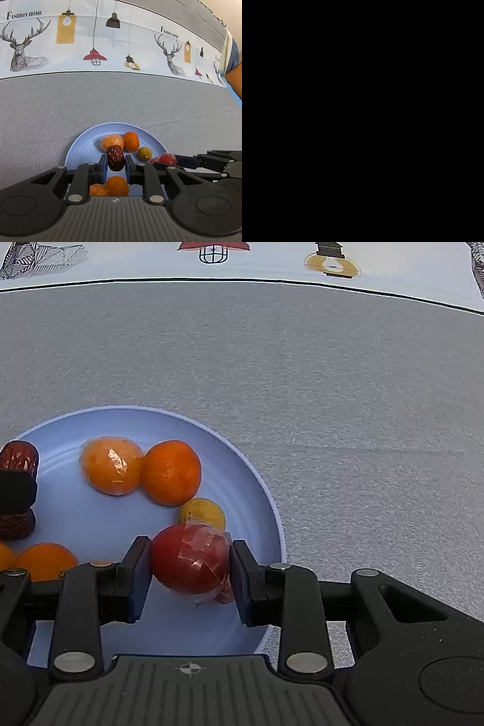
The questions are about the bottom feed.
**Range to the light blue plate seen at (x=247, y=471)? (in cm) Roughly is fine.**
about 23 centimeters

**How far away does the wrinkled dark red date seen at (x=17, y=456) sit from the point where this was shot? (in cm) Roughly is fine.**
about 16 centimeters

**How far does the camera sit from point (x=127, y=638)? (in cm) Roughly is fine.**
about 20 centimeters

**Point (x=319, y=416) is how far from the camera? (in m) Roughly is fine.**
about 0.29 meters

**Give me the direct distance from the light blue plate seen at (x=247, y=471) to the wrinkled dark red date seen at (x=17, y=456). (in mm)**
about 126 millimeters

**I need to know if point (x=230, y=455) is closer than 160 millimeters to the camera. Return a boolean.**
false

